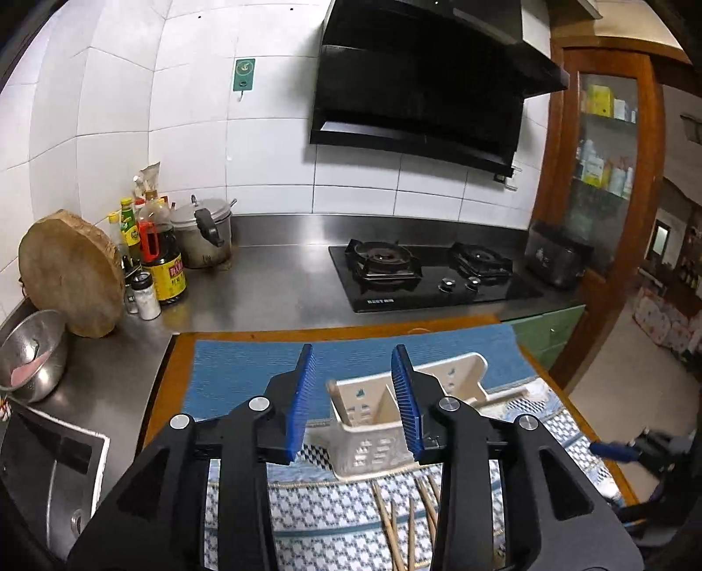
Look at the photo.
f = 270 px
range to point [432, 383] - 92 mm
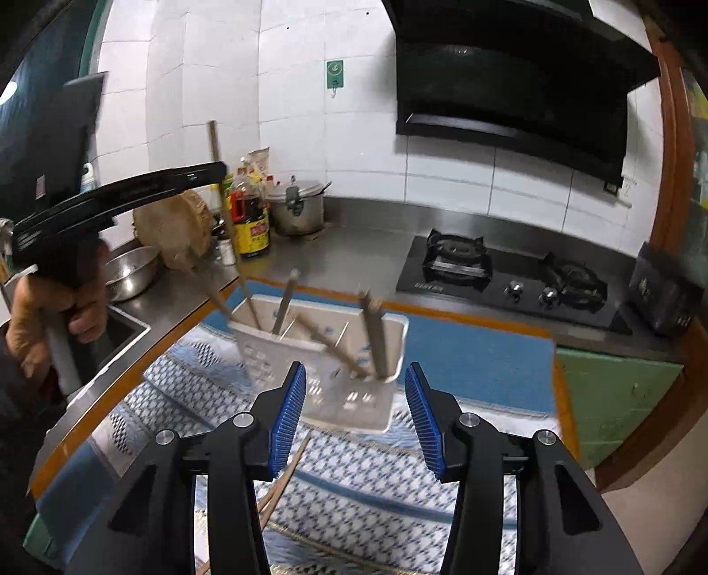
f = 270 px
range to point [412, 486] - 249 mm
